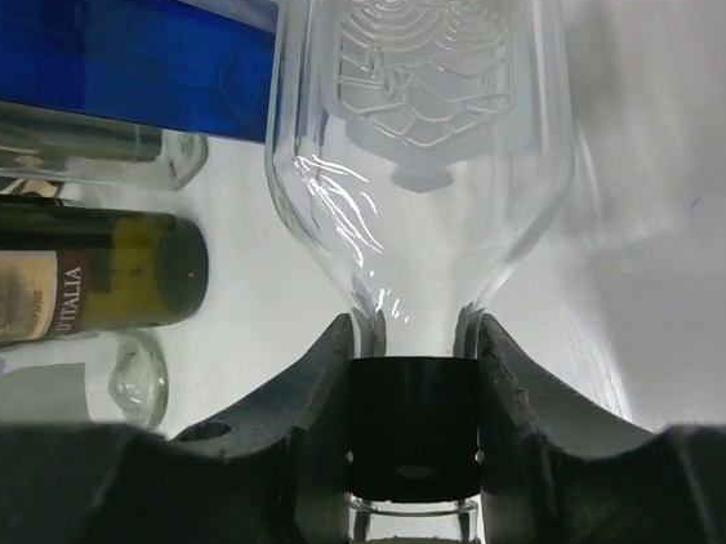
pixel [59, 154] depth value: 0.372 meters
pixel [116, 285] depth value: 0.326 meters
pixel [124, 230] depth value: 0.335 meters
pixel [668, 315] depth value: 0.159 meters
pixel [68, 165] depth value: 0.384 meters
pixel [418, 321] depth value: 0.128 meters
